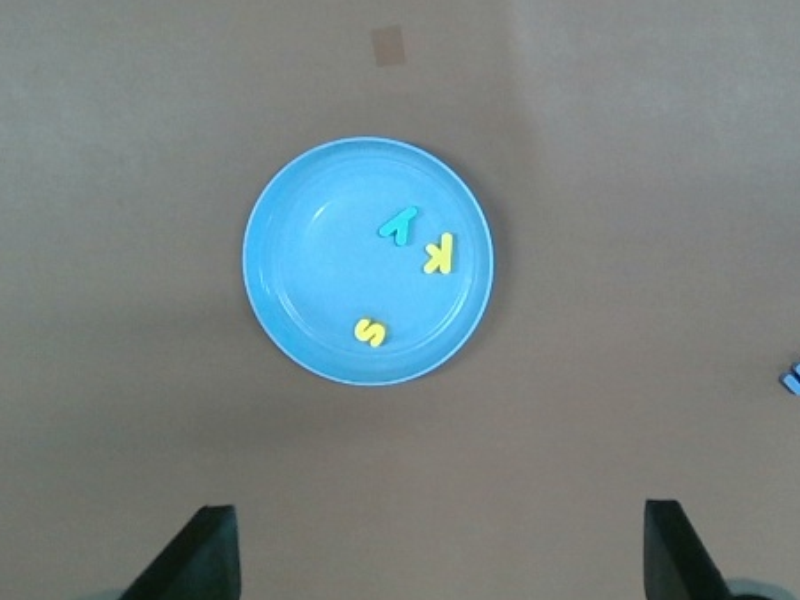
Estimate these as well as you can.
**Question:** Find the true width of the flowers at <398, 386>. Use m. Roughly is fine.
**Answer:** no flowers in view

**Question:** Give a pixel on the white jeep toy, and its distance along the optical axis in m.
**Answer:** not in the image

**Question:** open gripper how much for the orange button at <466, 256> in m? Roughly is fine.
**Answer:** orange button not visible

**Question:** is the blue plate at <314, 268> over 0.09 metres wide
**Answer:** yes

